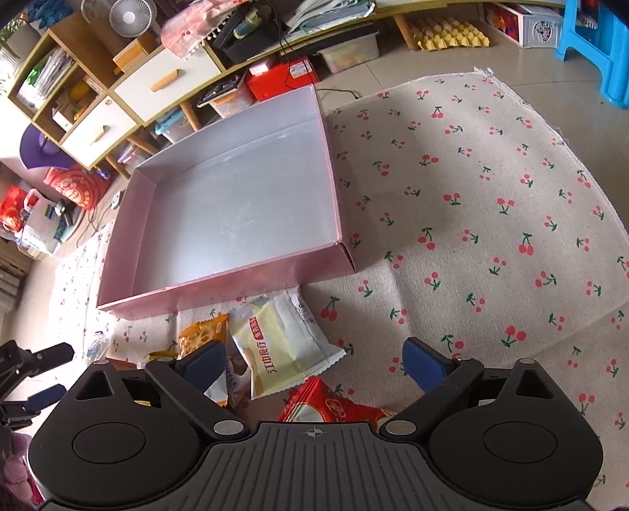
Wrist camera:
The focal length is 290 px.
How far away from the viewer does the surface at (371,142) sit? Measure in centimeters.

~25.0 centimeters.

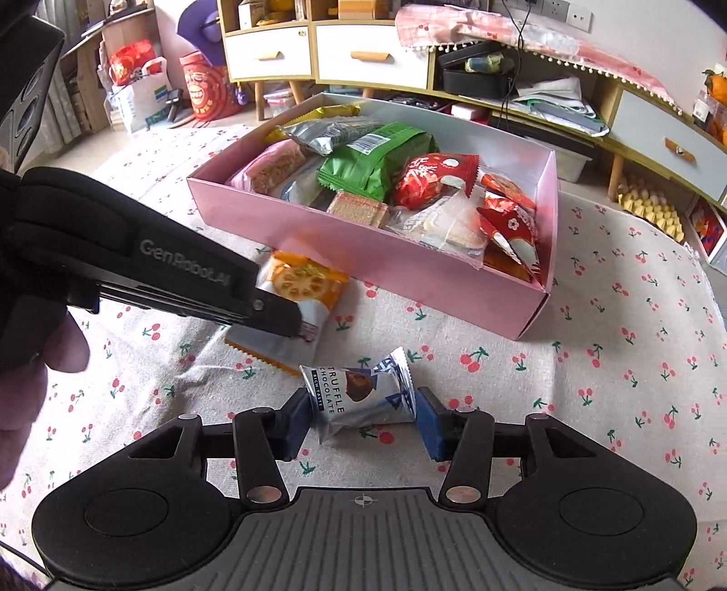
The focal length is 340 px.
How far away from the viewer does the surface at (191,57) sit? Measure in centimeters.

~97.7 centimeters.

